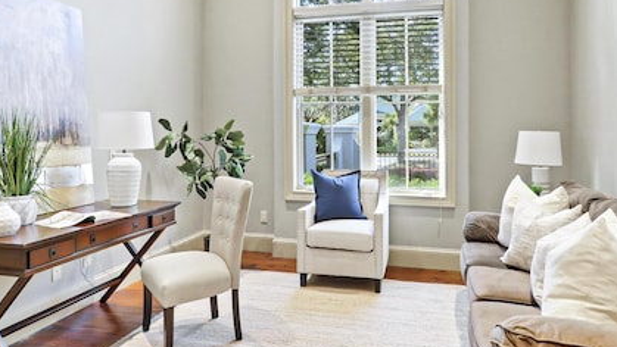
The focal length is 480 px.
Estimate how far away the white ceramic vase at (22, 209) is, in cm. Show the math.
Edges: (0, 200), (36, 200)
Physical size ≈ 19.2 cm
Size in pixels = 36 − 0 = 36 px
Depth = focal length × physical size / size in pixels = 480 × 19.2 / 36 = 256.0 cm
